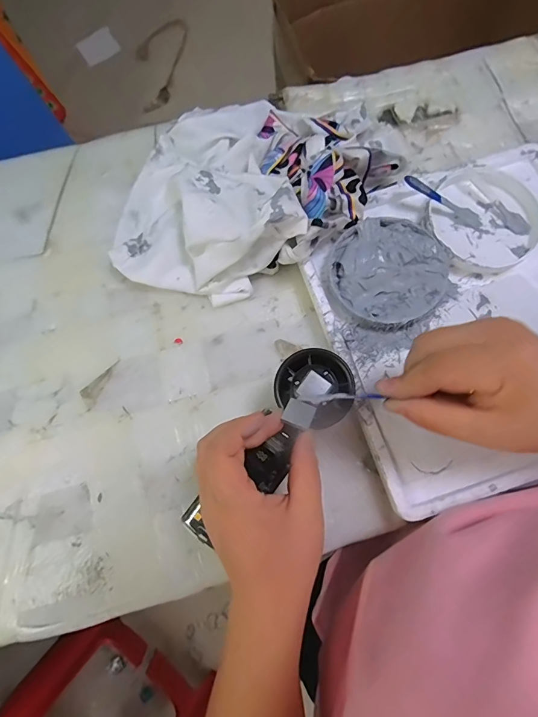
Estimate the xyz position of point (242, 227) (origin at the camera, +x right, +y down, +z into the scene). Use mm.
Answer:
(-22, -108, 322)

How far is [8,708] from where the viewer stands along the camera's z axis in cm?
57.1

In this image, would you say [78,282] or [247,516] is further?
[78,282]

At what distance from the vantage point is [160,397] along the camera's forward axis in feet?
1.121

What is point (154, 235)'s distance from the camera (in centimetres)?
36.7

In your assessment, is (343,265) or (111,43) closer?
(343,265)

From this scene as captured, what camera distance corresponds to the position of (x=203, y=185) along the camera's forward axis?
34.4 cm

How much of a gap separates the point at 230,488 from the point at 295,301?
195 millimetres

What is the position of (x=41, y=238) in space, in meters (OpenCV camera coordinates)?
(-0.220, -0.116, 0.379)

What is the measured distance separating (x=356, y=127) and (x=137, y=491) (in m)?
0.396

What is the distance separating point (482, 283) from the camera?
34.6 cm

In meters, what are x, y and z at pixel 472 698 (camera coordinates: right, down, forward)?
(0.088, 0.146, 0.169)

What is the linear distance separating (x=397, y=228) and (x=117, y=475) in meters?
0.322

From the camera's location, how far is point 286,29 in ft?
1.985

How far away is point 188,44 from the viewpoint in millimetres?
1294

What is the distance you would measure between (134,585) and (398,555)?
0.203 metres

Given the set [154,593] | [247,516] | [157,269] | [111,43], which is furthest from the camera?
[111,43]

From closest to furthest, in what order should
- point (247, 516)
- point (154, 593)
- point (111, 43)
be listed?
point (247, 516) < point (154, 593) < point (111, 43)

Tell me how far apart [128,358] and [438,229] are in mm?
304

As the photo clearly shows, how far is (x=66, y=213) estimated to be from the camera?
1.271ft

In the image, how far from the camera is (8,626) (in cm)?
30.2

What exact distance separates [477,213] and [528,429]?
235 mm
